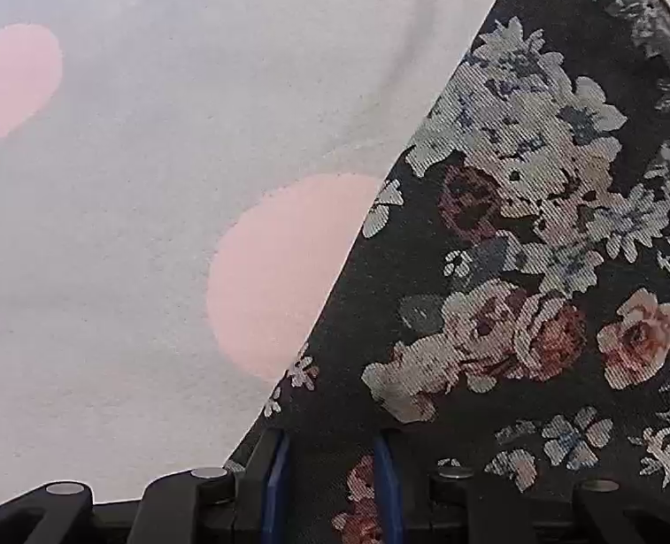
point (360, 172) depth from viewpoint (cm): 21.4
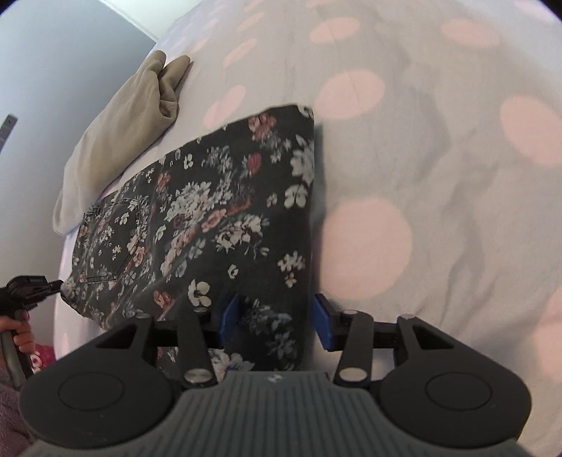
point (174, 44) depth from viewpoint (cm): 70.8
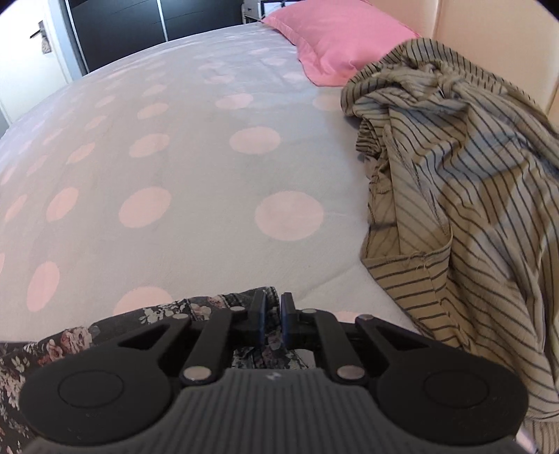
point (245, 211) depth from viewpoint (cm): 27.8
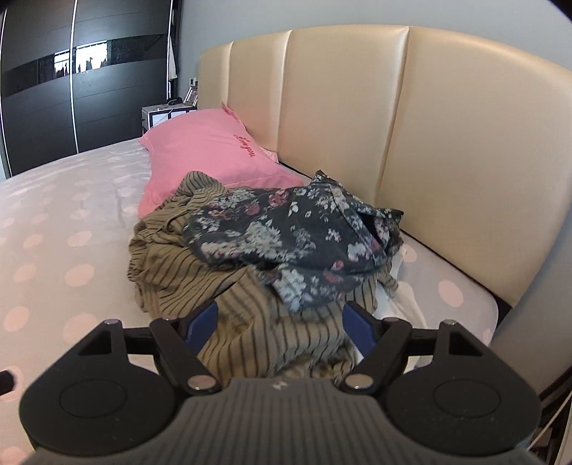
point (262, 291) depth from viewpoint (cm): 24.5
